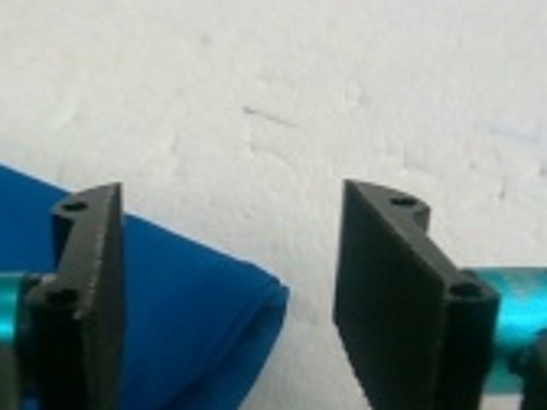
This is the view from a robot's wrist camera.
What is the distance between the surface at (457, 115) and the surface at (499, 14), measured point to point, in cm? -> 3.4 centimetres
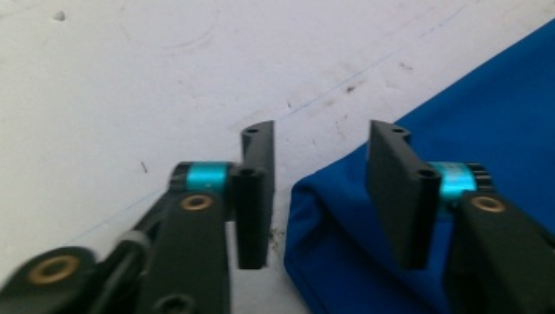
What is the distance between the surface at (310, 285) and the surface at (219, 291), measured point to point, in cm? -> 7.2 centimetres
